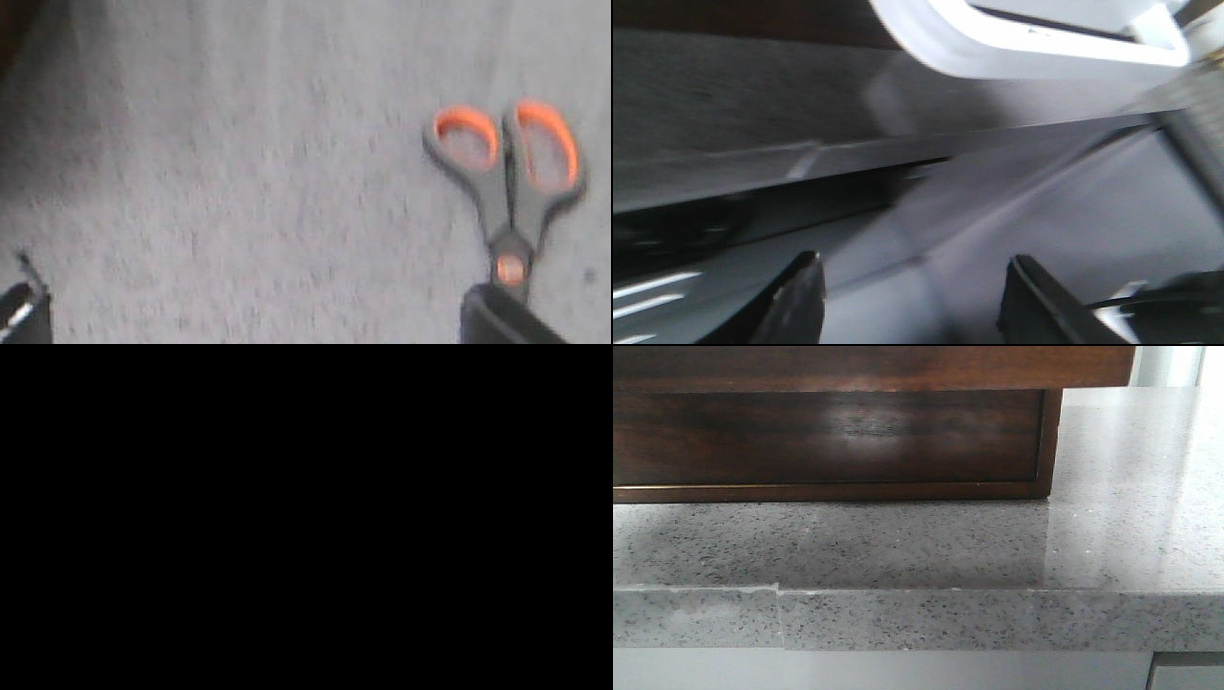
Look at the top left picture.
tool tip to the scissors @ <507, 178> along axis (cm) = 23.8
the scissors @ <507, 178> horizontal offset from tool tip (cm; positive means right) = 12.1
